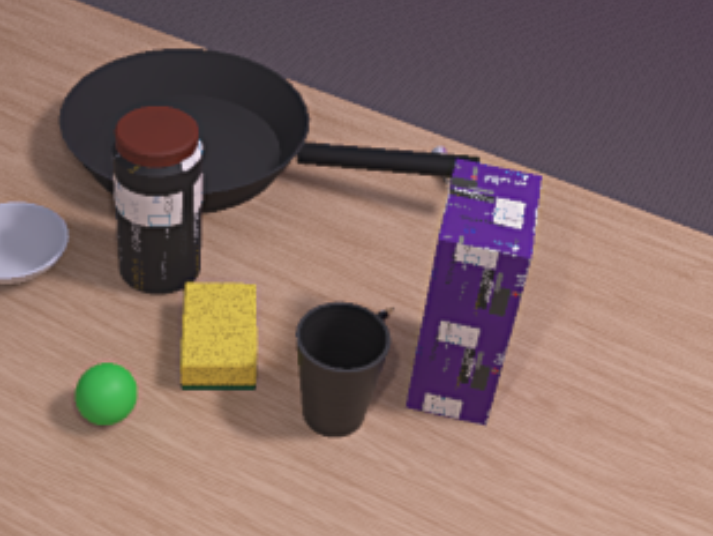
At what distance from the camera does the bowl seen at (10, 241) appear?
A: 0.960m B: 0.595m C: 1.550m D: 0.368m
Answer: A
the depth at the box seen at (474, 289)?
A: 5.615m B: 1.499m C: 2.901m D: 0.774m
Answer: D
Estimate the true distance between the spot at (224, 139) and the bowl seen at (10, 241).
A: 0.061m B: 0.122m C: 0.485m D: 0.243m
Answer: D
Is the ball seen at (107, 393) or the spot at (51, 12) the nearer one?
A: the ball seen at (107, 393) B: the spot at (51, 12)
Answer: A
